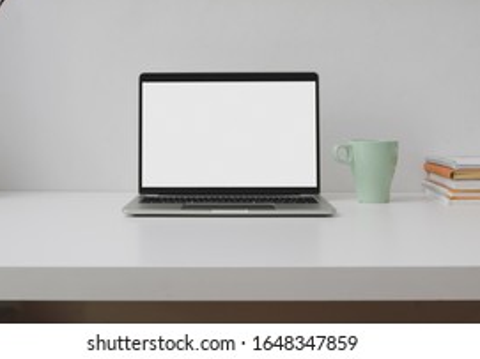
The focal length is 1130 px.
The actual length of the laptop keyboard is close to 0.29 metres.
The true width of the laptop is 0.30 metres.
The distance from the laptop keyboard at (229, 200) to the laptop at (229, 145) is 0.11 metres.
